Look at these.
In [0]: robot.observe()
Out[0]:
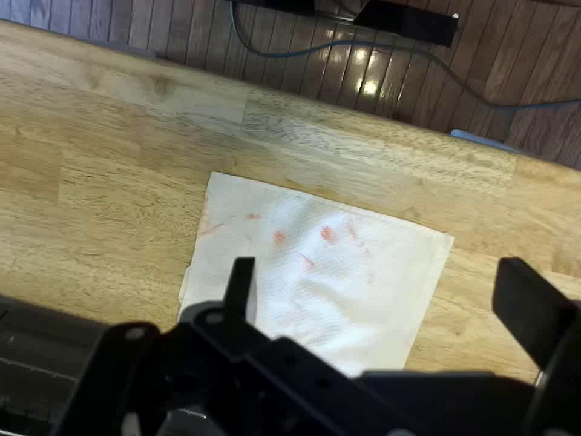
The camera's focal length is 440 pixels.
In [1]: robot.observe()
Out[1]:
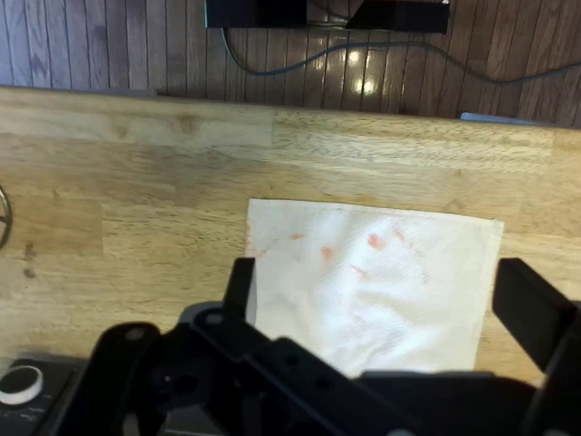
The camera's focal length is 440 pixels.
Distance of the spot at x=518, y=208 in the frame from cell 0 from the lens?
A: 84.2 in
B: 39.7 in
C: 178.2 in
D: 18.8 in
D

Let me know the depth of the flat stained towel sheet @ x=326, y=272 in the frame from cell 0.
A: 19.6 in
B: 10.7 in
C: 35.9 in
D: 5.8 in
A

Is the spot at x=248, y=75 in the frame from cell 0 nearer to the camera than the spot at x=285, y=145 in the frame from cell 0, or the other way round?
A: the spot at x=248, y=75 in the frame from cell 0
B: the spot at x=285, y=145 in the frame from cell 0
B

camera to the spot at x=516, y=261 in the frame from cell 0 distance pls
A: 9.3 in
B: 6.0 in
B

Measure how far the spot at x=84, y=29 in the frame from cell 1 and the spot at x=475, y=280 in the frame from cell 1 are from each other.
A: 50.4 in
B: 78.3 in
A

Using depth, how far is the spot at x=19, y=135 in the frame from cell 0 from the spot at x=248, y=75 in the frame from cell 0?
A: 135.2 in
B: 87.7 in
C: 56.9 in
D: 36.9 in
D

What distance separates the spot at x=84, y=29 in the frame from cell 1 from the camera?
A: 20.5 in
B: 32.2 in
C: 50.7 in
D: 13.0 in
C

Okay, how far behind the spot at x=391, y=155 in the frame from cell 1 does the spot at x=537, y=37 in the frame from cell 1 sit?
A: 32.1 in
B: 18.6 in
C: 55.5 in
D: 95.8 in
A

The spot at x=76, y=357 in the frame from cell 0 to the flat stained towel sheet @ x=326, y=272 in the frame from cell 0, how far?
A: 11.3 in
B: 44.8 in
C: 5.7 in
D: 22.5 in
A

